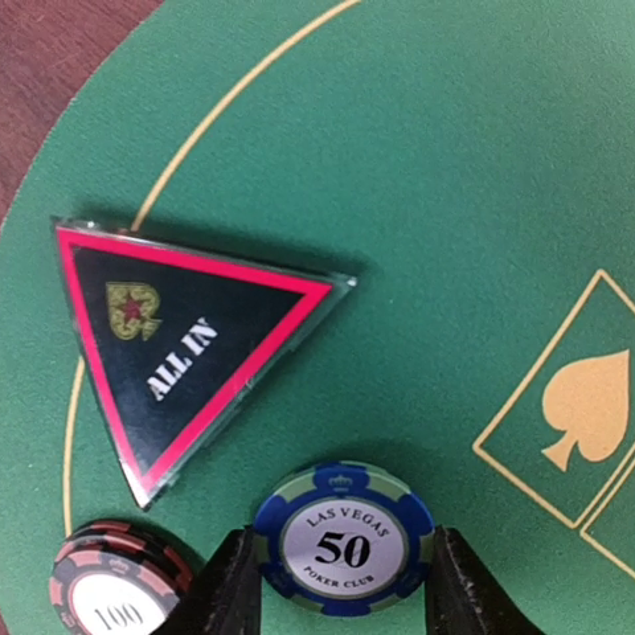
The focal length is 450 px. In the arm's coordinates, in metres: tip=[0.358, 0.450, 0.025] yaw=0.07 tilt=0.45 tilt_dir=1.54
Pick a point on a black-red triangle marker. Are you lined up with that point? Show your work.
Black-red triangle marker: pixel (177, 349)
Going straight down, the gripper lands at: (343, 554)
Offset right in the picture ≈ -0.033 m
Offset up in the picture ≈ 0.047 m
Picture right, in the arm's axes = (cos(yaw), sin(yaw)) = (cos(0.07), sin(0.07)) = (0.998, 0.070)
Picture up, in the arm's axes = (-sin(yaw), cos(yaw)) = (-0.070, 0.998)
Move = offset right × picture right + offset up × picture up = -0.033 × (0.998, 0.070) + 0.047 × (-0.070, 0.998) = (-0.036, 0.045) m
Target = tip + move = (0.358, 0.450) + (-0.036, 0.045) = (0.322, 0.495) m
Length of the move = √((-0.036)² + 0.045²) = 0.058 m
Lined up (within 0.02 m)? 0.058 ≥ 0.02, so no
